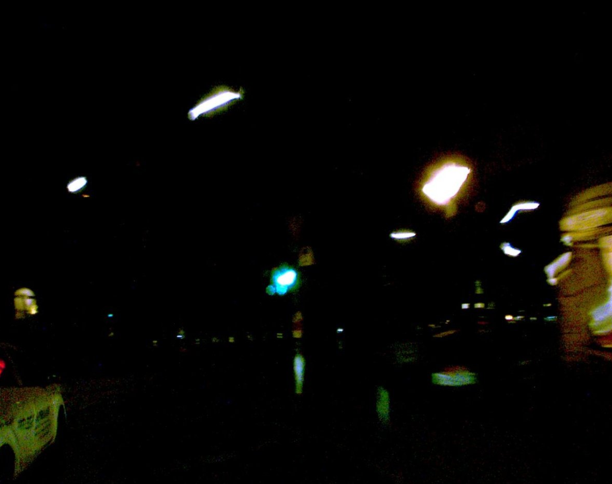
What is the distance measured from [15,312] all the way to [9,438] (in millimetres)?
31457

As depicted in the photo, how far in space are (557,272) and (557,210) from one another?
107 centimetres

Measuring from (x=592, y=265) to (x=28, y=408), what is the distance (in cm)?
898

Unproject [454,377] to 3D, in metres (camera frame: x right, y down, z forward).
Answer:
(2.21, 2.02, 7.68)

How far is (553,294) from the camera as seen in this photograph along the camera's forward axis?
31.6ft

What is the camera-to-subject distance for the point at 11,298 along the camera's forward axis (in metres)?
30.6

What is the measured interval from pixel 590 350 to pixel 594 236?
7.42 feet

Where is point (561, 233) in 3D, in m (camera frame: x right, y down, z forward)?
(3.87, -0.07, 8.37)

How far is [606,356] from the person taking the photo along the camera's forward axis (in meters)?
8.73

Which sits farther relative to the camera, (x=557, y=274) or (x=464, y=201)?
(x=557, y=274)

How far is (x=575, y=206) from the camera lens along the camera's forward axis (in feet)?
27.4

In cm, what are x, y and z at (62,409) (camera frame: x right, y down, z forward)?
(-302, 202, 569)

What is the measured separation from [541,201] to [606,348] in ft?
9.37

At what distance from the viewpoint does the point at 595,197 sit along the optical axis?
8101 mm

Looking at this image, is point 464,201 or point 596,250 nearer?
point 464,201

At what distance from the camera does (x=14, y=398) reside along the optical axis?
4055 millimetres

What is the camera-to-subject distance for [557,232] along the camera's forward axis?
27.4 feet

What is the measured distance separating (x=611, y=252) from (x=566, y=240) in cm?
151

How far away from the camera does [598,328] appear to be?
905 cm

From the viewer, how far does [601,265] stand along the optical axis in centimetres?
924
